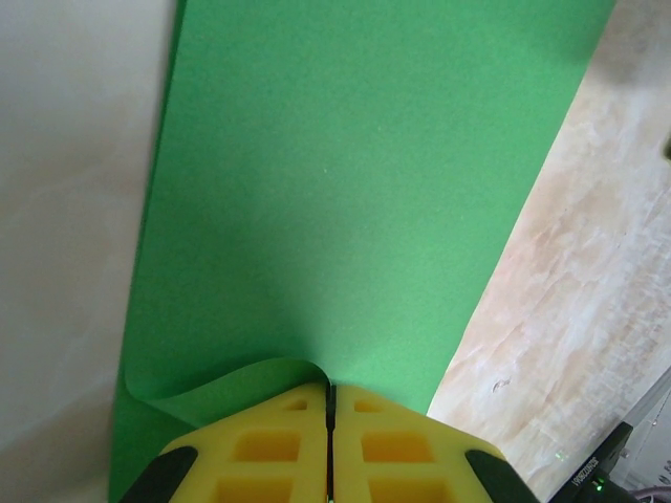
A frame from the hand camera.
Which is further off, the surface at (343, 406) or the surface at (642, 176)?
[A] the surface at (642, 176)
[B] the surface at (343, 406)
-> [A]
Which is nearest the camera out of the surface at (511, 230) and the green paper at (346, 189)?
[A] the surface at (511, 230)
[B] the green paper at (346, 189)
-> [B]
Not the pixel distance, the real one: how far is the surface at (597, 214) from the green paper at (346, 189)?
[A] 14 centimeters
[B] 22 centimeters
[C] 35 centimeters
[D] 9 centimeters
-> [A]
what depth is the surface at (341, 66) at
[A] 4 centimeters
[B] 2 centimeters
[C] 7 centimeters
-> [C]
